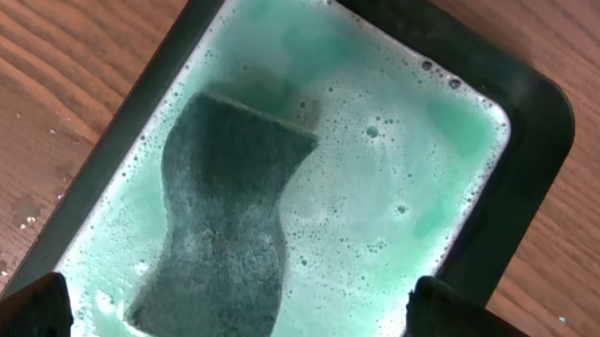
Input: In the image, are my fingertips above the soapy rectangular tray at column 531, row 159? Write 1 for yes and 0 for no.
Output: 0.
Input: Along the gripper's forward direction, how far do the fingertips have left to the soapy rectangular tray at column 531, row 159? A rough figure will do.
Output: 5 inches along the approach axis.
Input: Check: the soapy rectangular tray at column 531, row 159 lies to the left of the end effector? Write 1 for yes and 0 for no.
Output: 0
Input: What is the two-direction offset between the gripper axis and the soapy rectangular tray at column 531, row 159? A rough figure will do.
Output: The gripper should go 6 inches right and 1 inch down.
